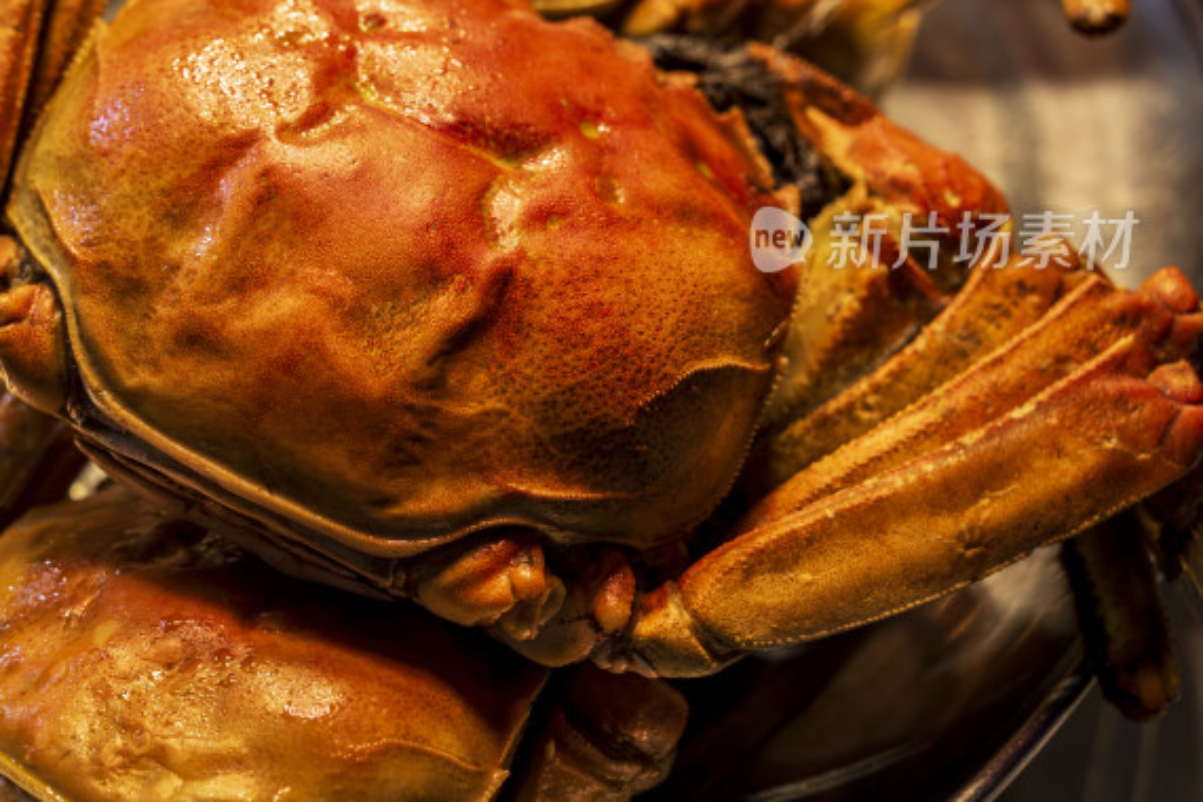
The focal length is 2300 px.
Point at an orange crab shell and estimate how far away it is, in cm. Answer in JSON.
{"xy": [404, 254], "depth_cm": 19.3}
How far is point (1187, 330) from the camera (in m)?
0.207
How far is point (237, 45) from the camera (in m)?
0.204
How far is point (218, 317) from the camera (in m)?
0.194
